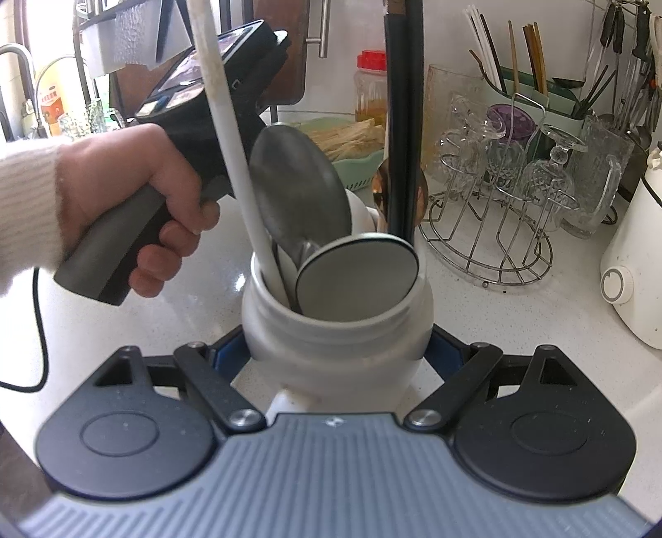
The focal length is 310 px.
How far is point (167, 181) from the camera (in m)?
0.145
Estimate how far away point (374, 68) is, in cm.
34.2
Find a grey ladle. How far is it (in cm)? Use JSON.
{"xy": [300, 191], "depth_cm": 8.6}
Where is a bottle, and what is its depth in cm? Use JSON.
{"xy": [371, 62], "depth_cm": 34.1}
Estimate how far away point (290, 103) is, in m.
0.401
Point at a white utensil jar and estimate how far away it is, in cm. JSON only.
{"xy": [357, 366], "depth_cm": 8.9}
